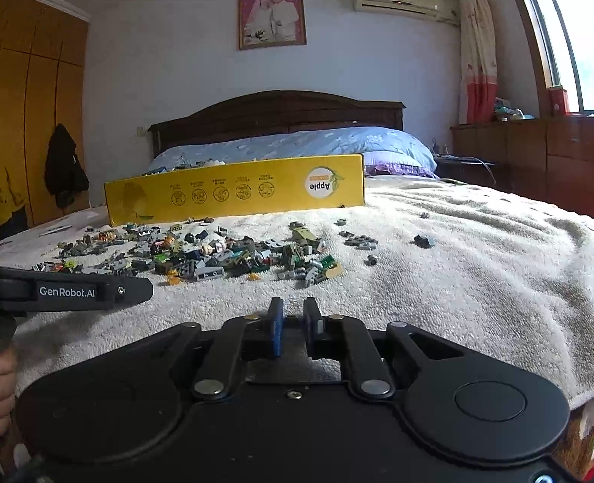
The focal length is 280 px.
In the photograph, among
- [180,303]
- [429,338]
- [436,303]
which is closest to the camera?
[429,338]

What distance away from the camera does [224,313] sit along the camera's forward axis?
0.177 m

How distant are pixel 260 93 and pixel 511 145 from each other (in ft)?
6.258

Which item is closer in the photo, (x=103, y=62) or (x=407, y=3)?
(x=407, y=3)

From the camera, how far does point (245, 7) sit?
185.1cm

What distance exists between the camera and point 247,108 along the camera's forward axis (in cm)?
209.4

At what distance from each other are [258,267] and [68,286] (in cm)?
15.5

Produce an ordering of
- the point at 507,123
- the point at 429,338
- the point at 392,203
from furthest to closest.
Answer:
the point at 507,123 → the point at 392,203 → the point at 429,338

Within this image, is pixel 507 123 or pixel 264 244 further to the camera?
pixel 507 123

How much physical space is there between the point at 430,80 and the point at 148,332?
2685mm

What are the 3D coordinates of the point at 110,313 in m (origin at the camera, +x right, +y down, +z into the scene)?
(-0.138, 0.054, 0.174)

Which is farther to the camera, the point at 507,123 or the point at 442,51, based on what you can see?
the point at 442,51

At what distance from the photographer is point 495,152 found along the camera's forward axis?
1.531 metres

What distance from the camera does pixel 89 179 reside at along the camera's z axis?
2.314m

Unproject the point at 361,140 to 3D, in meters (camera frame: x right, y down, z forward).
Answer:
(0.361, -0.562, 1.484)

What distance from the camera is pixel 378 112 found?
81.90 inches

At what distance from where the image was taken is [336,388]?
0.190 ft

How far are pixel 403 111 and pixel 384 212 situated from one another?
2.130 metres

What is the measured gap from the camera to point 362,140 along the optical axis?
148.2 centimetres

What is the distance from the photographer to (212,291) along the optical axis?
0.688ft

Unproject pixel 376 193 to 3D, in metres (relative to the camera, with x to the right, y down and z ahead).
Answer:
(0.181, -0.107, 0.621)

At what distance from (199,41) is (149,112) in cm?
79.0

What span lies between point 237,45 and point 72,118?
180.8 centimetres
